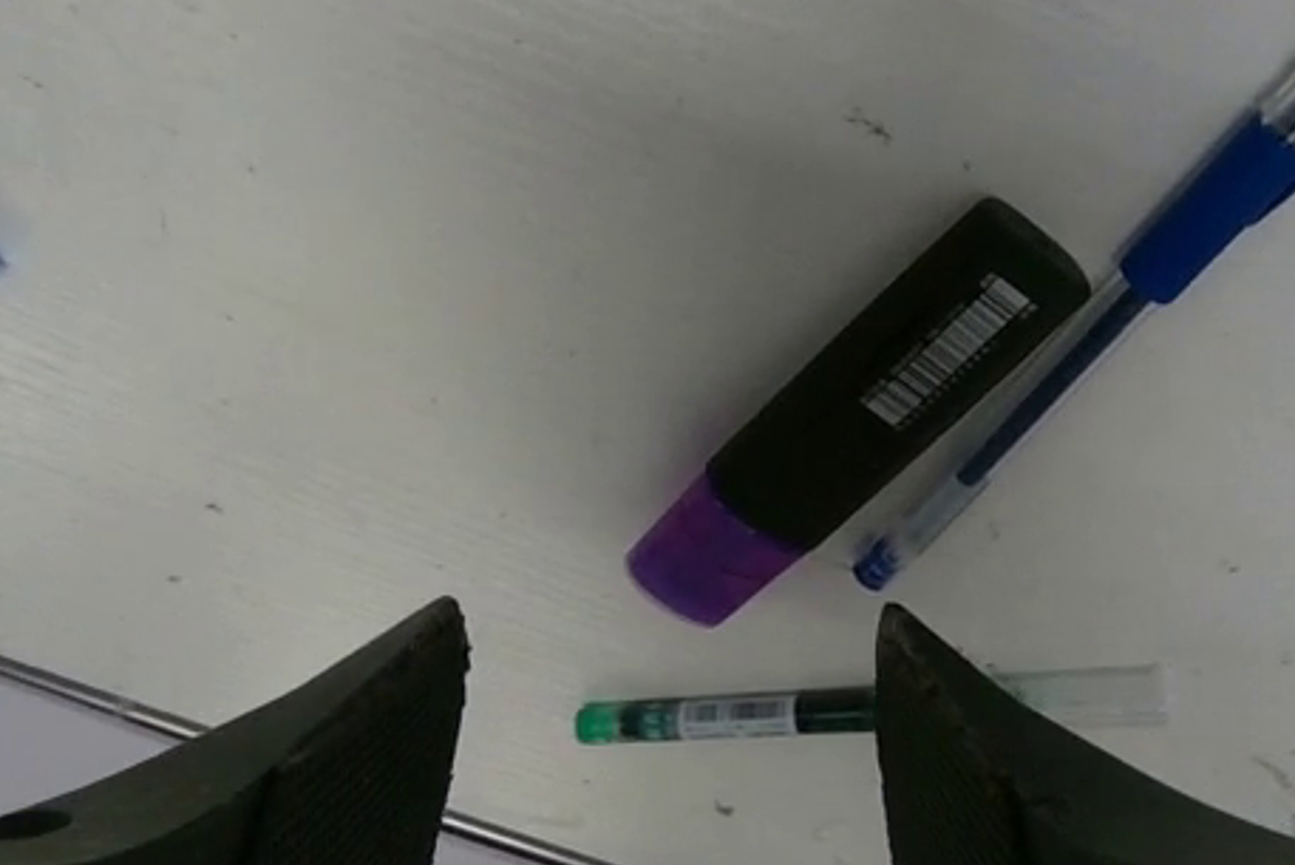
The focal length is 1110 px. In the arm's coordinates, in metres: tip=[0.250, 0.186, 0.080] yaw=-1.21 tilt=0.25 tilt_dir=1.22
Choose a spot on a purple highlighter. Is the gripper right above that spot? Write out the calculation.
Purple highlighter: at (860, 415)
Going straight down, the gripper lands at: (754, 338)
Offset right in the image ≈ 0.021 m
Offset up in the image ≈ -0.005 m
Image right, in the arm's axes = (cos(yaw), sin(yaw)) = (cos(-1.21), sin(-1.21)) = (0.353, -0.936)
Image up, in the arm's axes = (-sin(yaw), cos(yaw)) = (0.936, 0.353)
Move = offset right * image right + offset up * image up = 0.021 * (0.353, -0.936) + (-0.005) * (0.936, 0.353) = (0.003, -0.021) m
New position = tip + move = (0.250, 0.186) + (0.003, -0.021) = (0.253, 0.165) m
Distance to move = sqrt(0.003^2 + (-0.021)^2) = 0.021 m
Lined up (within 0.02 m)? 0.021 >= 0.02, so no
